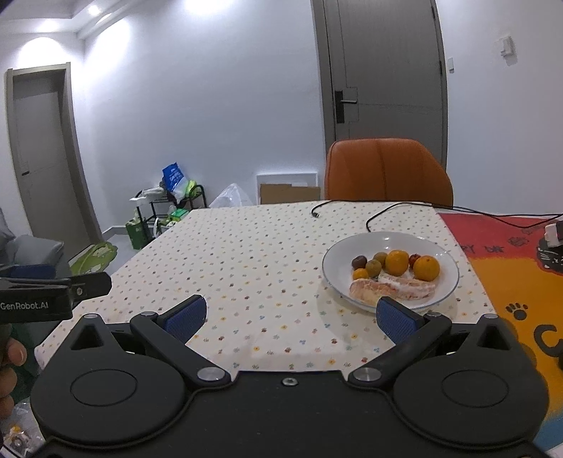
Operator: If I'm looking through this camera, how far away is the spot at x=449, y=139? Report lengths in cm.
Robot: Approx. 152 cm.
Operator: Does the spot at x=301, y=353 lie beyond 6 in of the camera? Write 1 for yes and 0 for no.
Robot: 1
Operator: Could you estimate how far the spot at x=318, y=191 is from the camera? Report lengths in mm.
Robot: Approx. 1897 mm.
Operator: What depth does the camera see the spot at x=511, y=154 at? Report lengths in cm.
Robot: Approx. 80 cm.
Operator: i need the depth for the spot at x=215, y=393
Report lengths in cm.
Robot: Approx. 5 cm.
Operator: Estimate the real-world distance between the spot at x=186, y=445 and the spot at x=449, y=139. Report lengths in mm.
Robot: Approx. 2012 mm.
